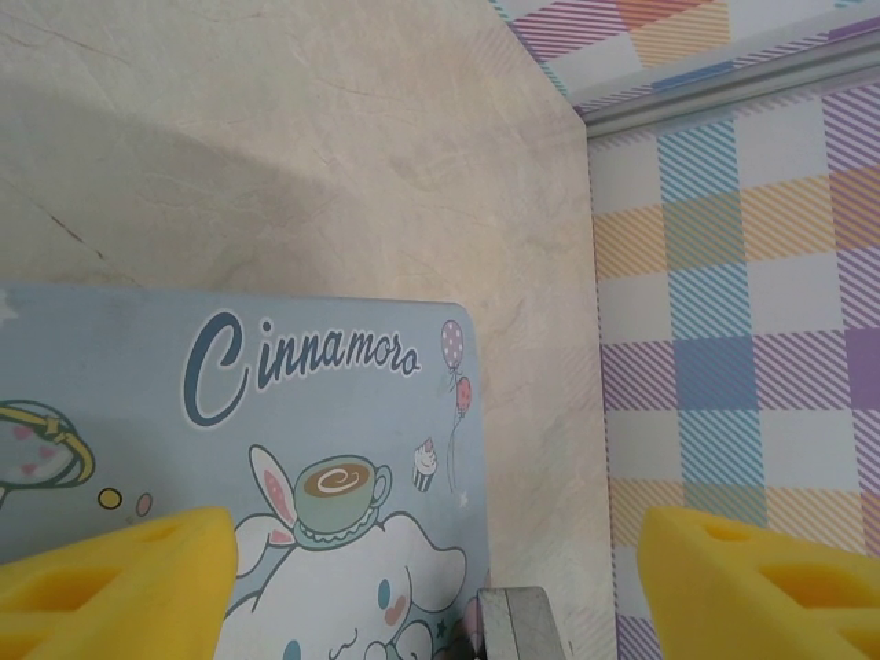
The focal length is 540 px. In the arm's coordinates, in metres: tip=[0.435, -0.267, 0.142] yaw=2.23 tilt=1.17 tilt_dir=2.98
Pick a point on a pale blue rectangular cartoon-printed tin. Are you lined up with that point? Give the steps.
Pale blue rectangular cartoon-printed tin: pixel (319, 418)
Spot straight below the gripper: (256, 521)
Offset right in the image ≈ 0.016 m
Offset up in the image ≈ 0.023 m
Image right, in the arm's axes = (cos(yaw), sin(yaw)) = (cos(2.23), sin(2.23)) = (-0.612, 0.790)
Image up, in the arm's axes = (-sin(yaw), cos(yaw)) = (-0.790, -0.612)
Move = offset right × image right + offset up × image up = 0.016 × (-0.612, 0.790) + 0.023 × (-0.790, -0.612) = (-0.028, -0.001) m
Goal = tip + move = (0.435, -0.267) + (-0.028, -0.001) = (0.407, -0.268) m
Length of the move = √((-0.028)² + (-0.001)²) = 0.028 m
Lined up (within 0.02 m)? 0.028 ≥ 0.02, so no
